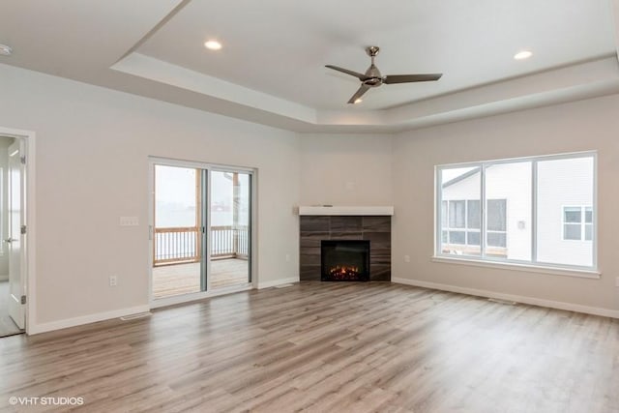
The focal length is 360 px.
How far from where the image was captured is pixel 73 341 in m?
3.51

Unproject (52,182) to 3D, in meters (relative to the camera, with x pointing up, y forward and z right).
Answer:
(0.26, 3.89, -2.81)

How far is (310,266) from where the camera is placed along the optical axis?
6.64 metres

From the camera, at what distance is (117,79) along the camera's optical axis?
3988 millimetres

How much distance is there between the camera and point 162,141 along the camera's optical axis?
479 centimetres

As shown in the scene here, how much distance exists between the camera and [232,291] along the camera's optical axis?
5.69 metres

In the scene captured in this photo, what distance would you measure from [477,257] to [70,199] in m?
5.72

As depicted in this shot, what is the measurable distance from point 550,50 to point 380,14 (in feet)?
6.72

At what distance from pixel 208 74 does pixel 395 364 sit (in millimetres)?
3857

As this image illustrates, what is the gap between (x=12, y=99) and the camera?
11.9 ft

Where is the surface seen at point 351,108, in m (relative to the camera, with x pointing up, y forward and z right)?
(1.62, 5.90, 0.70)

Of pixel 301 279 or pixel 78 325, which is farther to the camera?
pixel 301 279

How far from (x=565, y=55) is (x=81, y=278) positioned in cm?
593

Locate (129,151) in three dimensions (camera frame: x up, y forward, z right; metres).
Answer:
(0.70, 4.50, -2.28)

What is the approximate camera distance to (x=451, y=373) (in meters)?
2.88

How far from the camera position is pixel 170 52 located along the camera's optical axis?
149 inches

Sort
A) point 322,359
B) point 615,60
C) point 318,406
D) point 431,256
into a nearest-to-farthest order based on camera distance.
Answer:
point 318,406 → point 322,359 → point 615,60 → point 431,256

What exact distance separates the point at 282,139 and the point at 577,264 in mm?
4807

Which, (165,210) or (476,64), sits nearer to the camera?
(476,64)

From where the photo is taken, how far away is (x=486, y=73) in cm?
437

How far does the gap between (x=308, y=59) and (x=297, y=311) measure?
307 cm

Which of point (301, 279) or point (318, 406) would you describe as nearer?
point (318, 406)

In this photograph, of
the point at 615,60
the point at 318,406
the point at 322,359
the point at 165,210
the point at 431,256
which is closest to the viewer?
the point at 318,406
